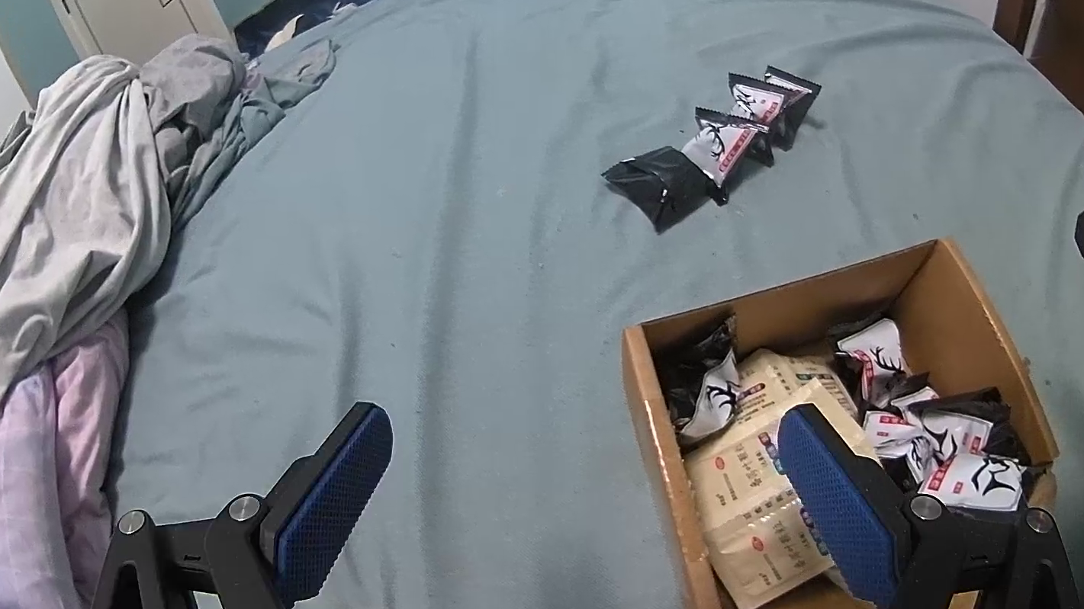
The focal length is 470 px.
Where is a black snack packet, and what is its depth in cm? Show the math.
Location: (661, 181)
Endpoints: (635, 157), (690, 212)
Size in the image = √((690 - 635)² + (212 - 157)²) = 78 px
True size ≈ 5.4 cm
Depth = focal length · true size / size in the image = 470 · 5.4 / 78 = 32.5 cm
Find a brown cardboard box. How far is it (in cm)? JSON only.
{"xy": [954, 336], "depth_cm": 18.4}
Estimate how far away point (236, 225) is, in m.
0.391
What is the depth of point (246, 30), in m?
1.318
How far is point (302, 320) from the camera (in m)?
0.298
